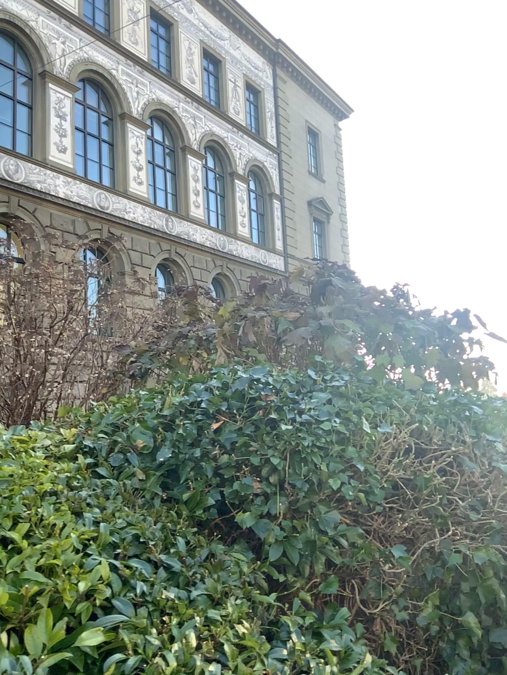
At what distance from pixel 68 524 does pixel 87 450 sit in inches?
20.0

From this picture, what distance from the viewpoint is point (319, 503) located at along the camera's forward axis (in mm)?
1847

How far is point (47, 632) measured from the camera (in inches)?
43.0

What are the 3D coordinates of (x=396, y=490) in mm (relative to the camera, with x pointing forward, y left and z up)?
(2084, -535, -598)

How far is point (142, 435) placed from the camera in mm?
1925

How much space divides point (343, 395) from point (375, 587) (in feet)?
2.30

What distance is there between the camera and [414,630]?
6.20 feet

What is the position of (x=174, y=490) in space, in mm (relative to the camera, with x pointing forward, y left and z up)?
(1836, 256, -526)

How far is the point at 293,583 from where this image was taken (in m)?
1.65

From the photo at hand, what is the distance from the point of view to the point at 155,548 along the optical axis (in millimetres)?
1495

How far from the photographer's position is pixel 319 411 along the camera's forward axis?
1997mm

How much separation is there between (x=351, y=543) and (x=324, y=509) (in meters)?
0.14

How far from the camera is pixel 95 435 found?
77.0 inches

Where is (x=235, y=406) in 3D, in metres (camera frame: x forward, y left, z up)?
(2.01, 0.06, -0.27)

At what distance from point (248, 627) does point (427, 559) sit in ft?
2.85

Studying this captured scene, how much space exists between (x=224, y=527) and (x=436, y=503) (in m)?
0.82

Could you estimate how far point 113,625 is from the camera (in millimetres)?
1180
